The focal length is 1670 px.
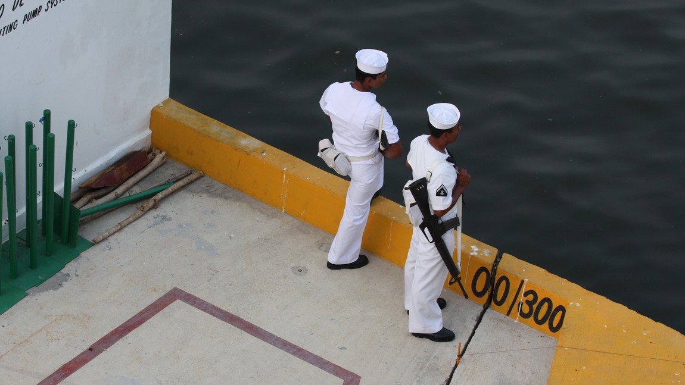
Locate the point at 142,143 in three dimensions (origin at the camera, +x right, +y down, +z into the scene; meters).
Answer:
(-1.83, -0.45, 15.24)

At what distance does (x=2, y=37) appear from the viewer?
1145cm

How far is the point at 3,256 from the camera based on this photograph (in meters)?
12.7

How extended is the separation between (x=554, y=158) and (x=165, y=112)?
690cm

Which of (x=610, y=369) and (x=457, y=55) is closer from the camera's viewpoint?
(x=610, y=369)

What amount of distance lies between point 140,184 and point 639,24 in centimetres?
1244

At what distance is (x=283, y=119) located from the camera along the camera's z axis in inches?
850

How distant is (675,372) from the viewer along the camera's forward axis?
1098cm

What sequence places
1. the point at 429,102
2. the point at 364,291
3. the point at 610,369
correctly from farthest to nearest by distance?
the point at 429,102 → the point at 364,291 → the point at 610,369

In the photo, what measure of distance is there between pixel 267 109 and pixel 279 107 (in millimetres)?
169

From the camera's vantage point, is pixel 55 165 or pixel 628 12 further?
pixel 628 12

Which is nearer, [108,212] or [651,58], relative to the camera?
[108,212]

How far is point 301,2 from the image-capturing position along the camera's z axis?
25453 millimetres

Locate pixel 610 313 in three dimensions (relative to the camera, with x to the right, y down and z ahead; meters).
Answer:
(1.92, 0.86, 11.91)

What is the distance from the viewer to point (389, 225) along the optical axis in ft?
44.2

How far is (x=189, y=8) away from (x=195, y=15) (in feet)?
1.14

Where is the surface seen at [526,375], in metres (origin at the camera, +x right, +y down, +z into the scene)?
(1.31, 1.31, 11.87)

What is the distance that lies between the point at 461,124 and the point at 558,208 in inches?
100

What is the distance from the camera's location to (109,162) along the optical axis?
14.6 metres

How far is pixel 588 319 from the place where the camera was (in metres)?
11.9

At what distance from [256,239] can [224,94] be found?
8.55m

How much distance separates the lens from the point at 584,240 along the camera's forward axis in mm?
18625

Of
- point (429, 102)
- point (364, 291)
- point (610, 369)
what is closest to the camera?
point (610, 369)
